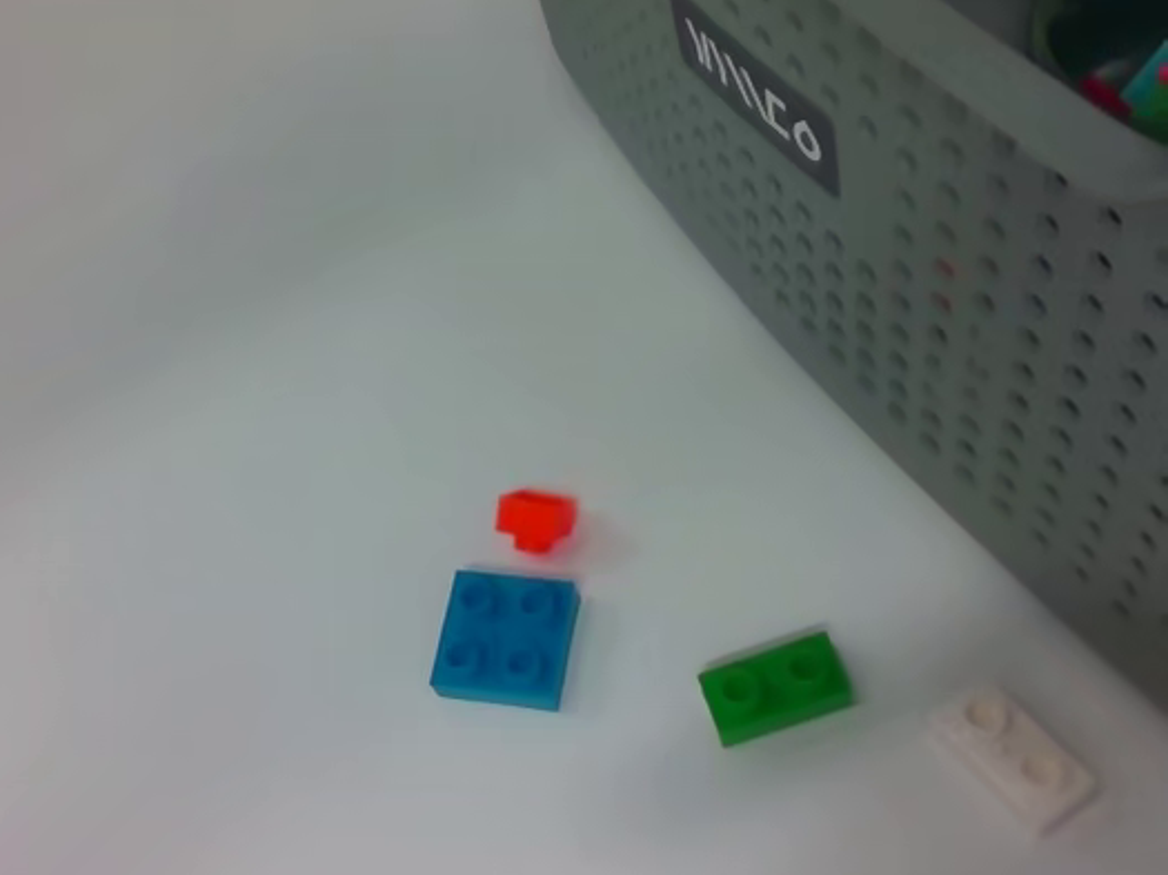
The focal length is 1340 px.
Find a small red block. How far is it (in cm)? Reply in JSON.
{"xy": [537, 519], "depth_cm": 33.7}
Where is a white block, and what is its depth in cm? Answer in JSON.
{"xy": [986, 731], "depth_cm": 28.7}
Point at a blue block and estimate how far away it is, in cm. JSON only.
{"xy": [508, 631], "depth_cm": 32.7}
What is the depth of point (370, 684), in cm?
34.0
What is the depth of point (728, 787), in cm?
30.4
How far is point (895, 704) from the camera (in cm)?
30.3
